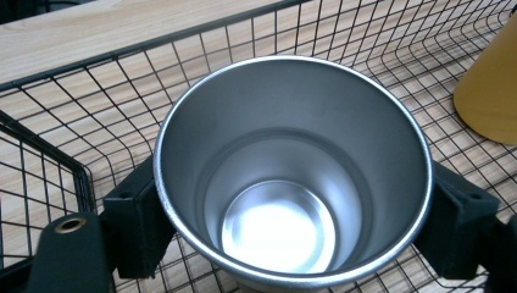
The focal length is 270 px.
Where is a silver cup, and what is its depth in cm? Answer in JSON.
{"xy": [293, 170], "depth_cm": 13.1}
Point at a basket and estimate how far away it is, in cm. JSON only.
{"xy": [402, 45], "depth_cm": 21.4}
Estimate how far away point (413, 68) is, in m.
0.202
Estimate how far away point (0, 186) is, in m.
0.166
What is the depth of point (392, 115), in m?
0.077
